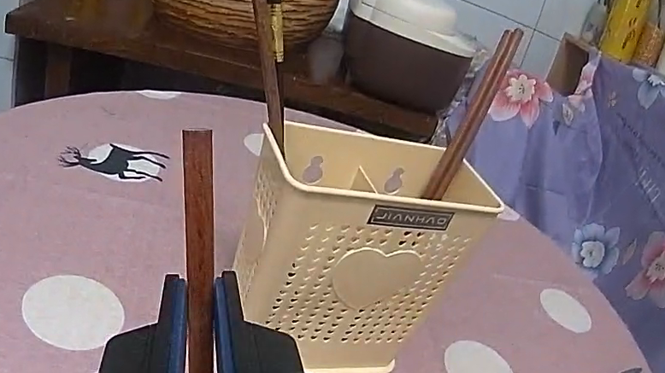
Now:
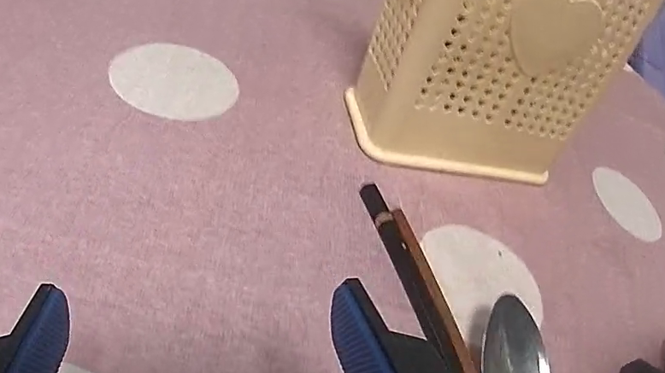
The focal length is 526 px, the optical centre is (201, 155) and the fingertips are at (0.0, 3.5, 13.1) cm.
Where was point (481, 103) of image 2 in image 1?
[317, 330]
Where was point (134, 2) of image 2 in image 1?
[43, 227]
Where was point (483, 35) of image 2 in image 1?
[309, 290]
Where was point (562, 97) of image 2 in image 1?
[392, 316]
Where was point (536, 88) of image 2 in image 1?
[366, 314]
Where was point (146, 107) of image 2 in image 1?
[49, 339]
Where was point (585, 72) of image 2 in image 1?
[412, 297]
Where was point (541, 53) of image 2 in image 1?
[365, 294]
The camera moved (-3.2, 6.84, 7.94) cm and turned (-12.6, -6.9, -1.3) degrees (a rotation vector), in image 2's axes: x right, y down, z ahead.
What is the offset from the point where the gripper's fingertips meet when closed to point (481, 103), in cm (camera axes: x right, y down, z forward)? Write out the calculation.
Match in image 1: (317, 330)
Lens distortion: too large to triangulate
Estimated depth ~ 23.6 cm
Right of the camera ~ 14.1 cm
Down from the camera ~ -2.6 cm
From the fingertips = (right, down, depth) - fingertips = (14.1, -2.6, 23.6) - (0.0, 3.5, 13.1) = (14.1, -6.1, 10.5) cm
If I closed now, would that point be between the fingertips? no
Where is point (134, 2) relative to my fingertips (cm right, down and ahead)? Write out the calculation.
Match in image 1: (43, 227)
Lens distortion: too large to triangulate
Estimated depth ~ 34.2 cm
Right of the camera ~ -4.5 cm
Down from the camera ~ -10.3 cm
From the fingertips = (right, down, depth) - fingertips = (-4.5, -10.3, 34.2) - (0.0, 3.5, 13.1) = (-4.5, -13.8, 21.1) cm
If I closed now, would that point be between the fingertips? no
